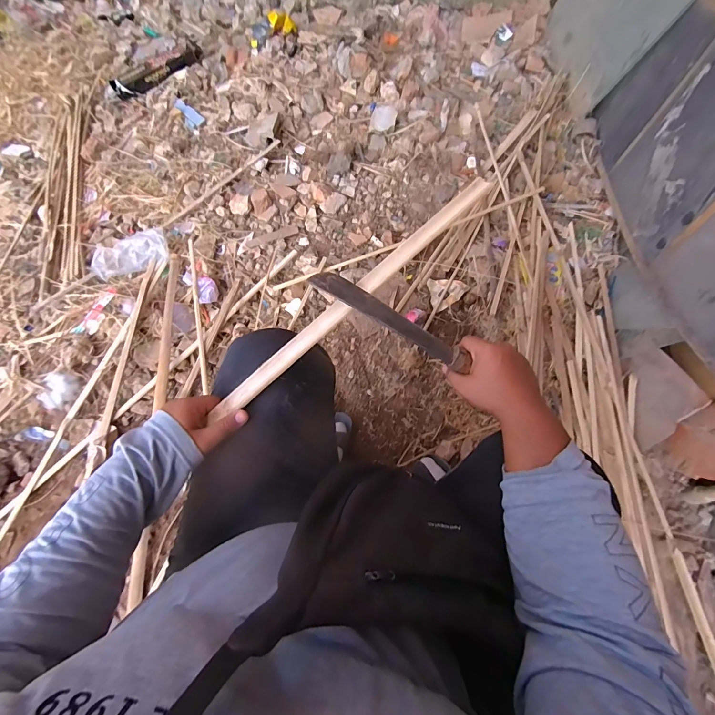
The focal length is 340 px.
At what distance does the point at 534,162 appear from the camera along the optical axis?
108.3cm

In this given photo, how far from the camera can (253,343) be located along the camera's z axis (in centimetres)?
48.2

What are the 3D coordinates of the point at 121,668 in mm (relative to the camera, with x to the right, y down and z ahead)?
(-141, 186, 205)

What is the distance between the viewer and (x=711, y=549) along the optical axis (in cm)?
66.1

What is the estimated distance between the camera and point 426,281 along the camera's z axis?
965 millimetres

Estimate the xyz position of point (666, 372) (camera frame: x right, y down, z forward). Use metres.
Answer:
(0.648, 0.031, 0.719)

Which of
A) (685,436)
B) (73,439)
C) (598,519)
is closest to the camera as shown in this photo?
(598,519)

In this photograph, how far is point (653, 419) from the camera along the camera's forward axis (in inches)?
28.33

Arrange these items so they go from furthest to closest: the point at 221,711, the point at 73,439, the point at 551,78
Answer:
the point at 551,78
the point at 73,439
the point at 221,711

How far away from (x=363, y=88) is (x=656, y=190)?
3.498ft

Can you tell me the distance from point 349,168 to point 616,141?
79.7 cm

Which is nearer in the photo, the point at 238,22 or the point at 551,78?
the point at 551,78

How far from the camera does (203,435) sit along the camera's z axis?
0.406 metres

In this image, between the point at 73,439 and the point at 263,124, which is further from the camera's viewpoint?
the point at 263,124

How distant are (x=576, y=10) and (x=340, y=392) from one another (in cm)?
162.7

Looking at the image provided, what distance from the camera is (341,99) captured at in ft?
4.277

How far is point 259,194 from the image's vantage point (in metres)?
1.055

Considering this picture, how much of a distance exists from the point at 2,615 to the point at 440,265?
99.4 centimetres

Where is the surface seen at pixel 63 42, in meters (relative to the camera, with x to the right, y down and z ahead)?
(-1.258, -1.348, 1.466)

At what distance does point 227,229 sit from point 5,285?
26.08 inches

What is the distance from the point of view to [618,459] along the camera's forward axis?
2.337 ft

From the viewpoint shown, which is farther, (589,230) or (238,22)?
(238,22)

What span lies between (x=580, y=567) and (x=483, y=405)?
18.5cm
